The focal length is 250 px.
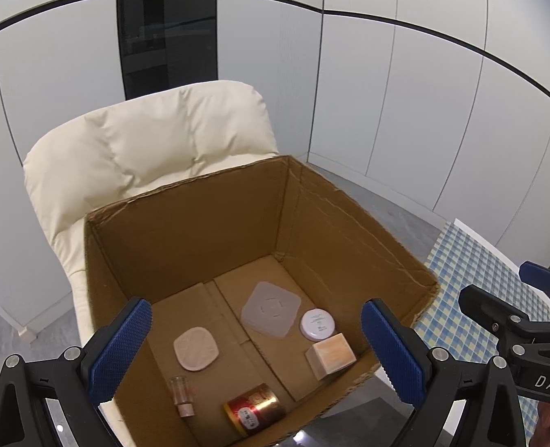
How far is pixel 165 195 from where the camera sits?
11.08 inches

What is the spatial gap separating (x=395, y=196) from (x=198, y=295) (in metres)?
1.345

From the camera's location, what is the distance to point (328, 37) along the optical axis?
1.125 metres

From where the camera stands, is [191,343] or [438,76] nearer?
[191,343]

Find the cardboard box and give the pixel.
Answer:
[192,234]

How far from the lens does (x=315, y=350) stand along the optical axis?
32.0 cm

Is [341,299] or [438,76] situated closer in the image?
[341,299]

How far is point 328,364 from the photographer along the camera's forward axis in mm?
303

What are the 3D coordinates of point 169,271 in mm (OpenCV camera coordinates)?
(-163, 74, 359)

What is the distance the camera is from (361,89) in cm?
119.6

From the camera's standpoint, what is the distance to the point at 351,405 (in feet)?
1.298

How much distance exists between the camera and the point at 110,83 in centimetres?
53.5

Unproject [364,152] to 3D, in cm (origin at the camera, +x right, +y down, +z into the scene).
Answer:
(54.3, -42.3, 140.1)

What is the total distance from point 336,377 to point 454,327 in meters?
0.245

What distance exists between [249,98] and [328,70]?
42.02 inches

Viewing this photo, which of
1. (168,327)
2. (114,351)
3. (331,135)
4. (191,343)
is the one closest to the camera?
(114,351)

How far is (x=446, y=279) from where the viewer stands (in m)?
0.432

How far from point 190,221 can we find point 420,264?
0.955 feet
